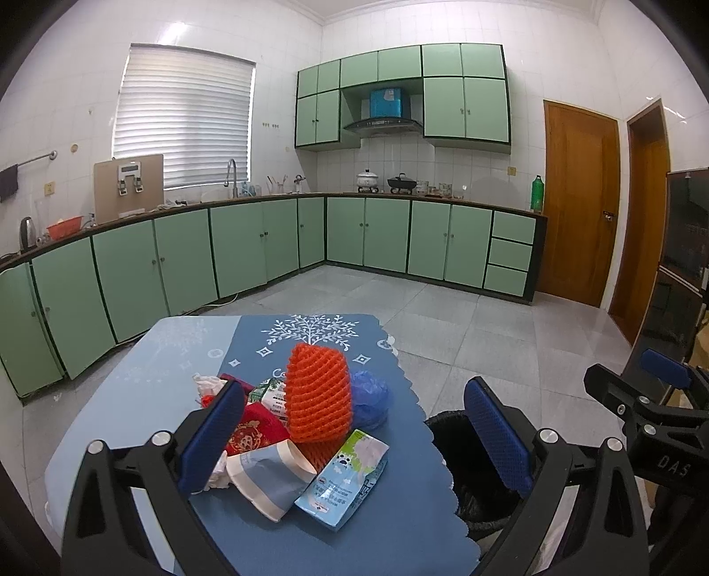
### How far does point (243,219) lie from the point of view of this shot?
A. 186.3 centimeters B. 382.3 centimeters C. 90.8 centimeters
A. 186.3 centimeters

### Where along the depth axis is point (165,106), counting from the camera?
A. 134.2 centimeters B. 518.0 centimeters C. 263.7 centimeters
A. 134.2 centimeters

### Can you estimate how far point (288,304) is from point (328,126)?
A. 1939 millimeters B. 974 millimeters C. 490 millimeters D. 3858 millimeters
A. 1939 millimeters

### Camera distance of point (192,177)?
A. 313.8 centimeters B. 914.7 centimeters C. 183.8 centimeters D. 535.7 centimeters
C. 183.8 centimeters

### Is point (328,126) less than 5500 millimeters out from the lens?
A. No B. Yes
B. Yes

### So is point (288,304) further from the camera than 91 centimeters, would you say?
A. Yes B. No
A. Yes

